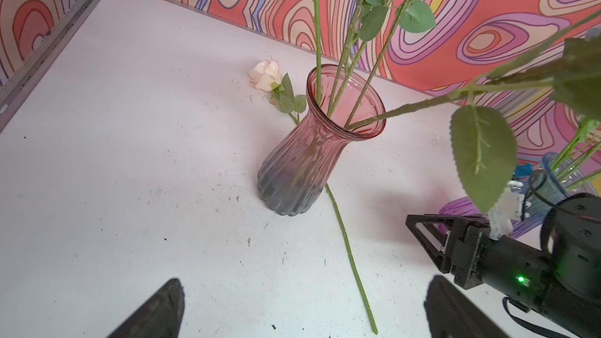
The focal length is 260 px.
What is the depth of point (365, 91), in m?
0.308
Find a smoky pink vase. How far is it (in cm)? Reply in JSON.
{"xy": [296, 169], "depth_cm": 34.3}
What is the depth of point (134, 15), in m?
0.525
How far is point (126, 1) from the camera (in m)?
0.536
